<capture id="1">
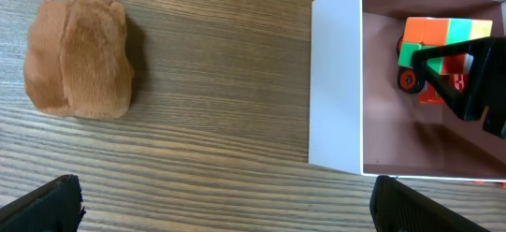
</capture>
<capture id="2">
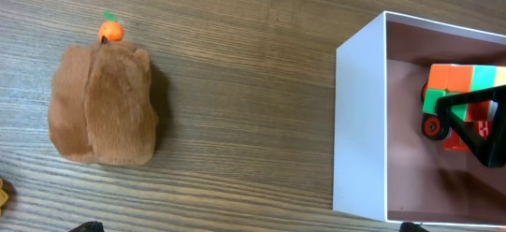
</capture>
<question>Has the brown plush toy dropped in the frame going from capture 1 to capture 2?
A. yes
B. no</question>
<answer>A. yes</answer>
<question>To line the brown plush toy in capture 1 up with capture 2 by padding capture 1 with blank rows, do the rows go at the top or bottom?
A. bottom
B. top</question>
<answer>B. top</answer>
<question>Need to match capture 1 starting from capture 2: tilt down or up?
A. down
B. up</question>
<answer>A. down</answer>
